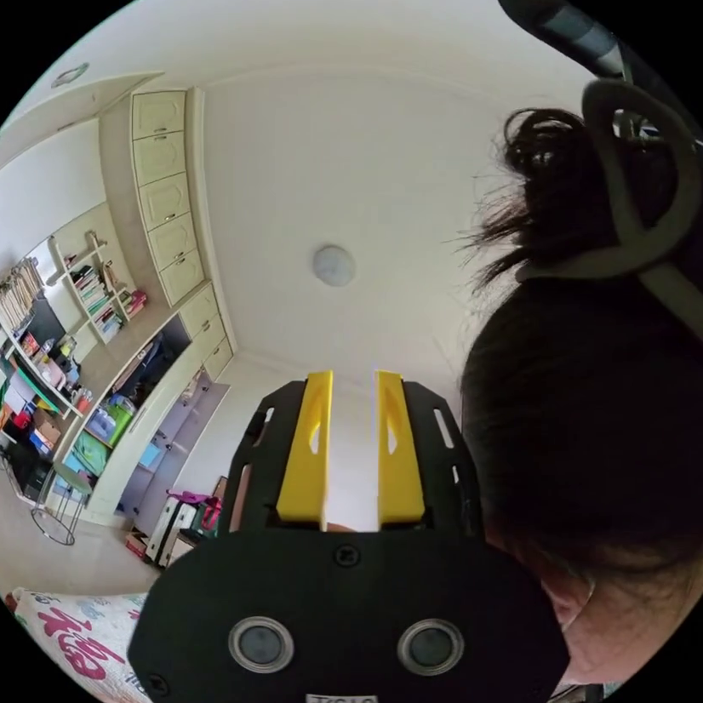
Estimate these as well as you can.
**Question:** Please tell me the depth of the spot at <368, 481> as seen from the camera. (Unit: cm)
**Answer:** Its depth is about 270.7 cm.

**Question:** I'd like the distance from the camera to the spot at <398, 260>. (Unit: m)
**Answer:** Approximately 2.264 m.

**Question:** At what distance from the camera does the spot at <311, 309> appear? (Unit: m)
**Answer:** It's about 2.911 m away.

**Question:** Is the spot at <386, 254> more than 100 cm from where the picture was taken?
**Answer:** yes

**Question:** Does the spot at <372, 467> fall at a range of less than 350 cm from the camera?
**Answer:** yes

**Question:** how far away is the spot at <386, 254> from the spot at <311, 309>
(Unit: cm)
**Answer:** Roughly 115.1 cm.

